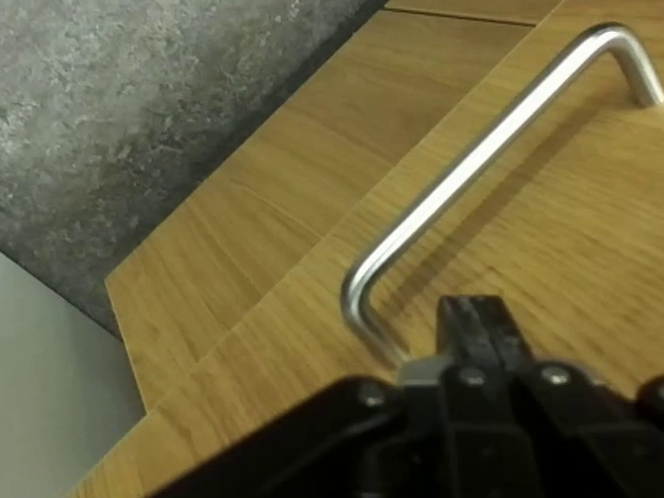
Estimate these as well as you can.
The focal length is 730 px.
Point (142, 207) — depth?
(1) 1.366 m
(2) 0.961 m
=> (2) 0.961 m
Which one is closer to the lens, point (166, 173) or point (18, 339), in this image?
(1) point (166, 173)
(2) point (18, 339)
=> (2) point (18, 339)
I need to know: is point (343, 421) nearer the camera than point (37, 402) is?
(1) No
(2) Yes
=> (2) Yes
Distance between point (343, 421) and point (157, 284) please
(1) 0.095 m
(2) 0.185 m
(3) 0.696 m
(4) 0.358 m
=> (3) 0.696 m
What's the depth of point (157, 284) in this frame?
(1) 0.528 m
(2) 1.161 m
(3) 1.722 m
(4) 0.783 m
=> (4) 0.783 m
Depth reading at point (281, 247)?
(1) 0.193 m
(2) 0.659 m
(3) 0.356 m
=> (2) 0.659 m
